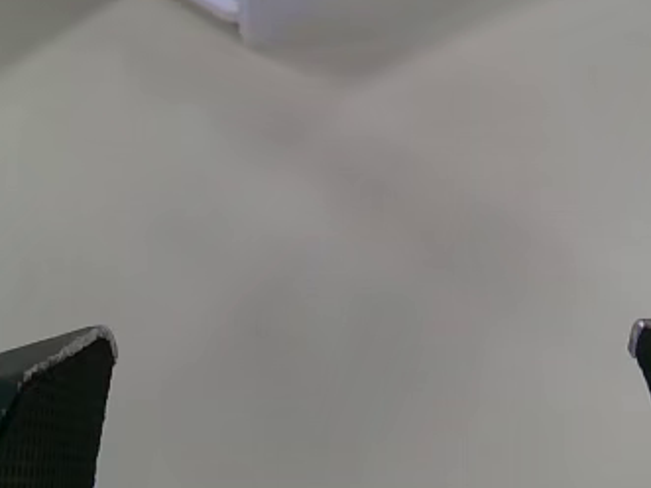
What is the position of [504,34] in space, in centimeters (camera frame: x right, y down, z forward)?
(6.7, -7.8, 29.4)

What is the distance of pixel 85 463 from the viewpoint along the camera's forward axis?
8.7cm

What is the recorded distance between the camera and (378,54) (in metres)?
0.288

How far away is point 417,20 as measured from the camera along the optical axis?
29.8 cm

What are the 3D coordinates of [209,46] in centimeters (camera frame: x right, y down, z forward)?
(-4.3, -7.3, 28.9)

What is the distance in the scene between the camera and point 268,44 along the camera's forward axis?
291 millimetres

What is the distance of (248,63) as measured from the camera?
0.284m

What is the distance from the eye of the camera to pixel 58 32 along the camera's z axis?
11.42 inches

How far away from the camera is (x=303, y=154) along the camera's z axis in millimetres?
261

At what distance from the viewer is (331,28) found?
29.6cm

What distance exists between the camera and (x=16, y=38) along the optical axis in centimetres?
28.8
